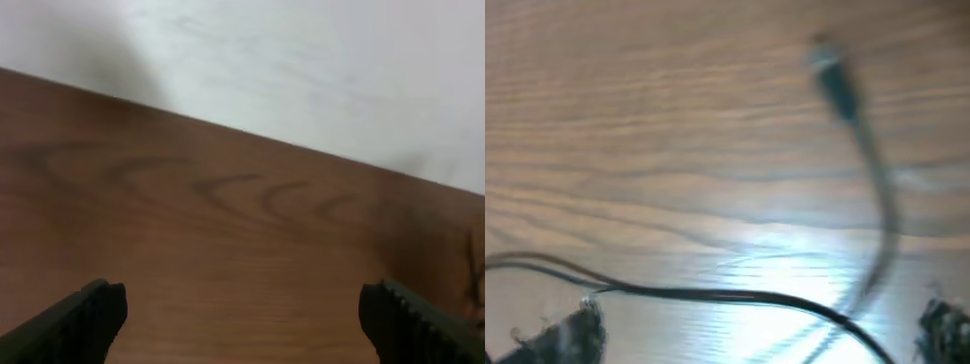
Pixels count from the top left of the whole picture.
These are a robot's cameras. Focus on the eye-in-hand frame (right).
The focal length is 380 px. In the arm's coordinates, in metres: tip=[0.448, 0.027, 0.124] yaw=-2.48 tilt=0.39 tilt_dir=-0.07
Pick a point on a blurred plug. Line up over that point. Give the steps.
Blurred plug: at (830, 79)
Going straight down, the gripper lands at: (818, 228)
Offset right in the image ≈ 0.004 m
Offset up in the image ≈ 0.083 m
Image right, in the arm's axes = (cos(yaw), sin(yaw)) = (cos(-2.48), sin(-2.48)) = (-0.789, -0.614)
Image up, in the arm's axes = (-sin(yaw), cos(yaw)) = (0.614, -0.789)
Move = offset right × image right + offset up × image up = 0.004 × (-0.789, -0.614) + 0.083 × (0.614, -0.789) = (0.048, -0.068) m
Target = tip + move = (0.448, 0.027) + (0.048, -0.068) = (0.496, -0.041) m
Length of the move = √(0.048² + (-0.068)²) = 0.083 m
Lined up already (within 0.02 m)? 0.083 ≥ 0.02, so no
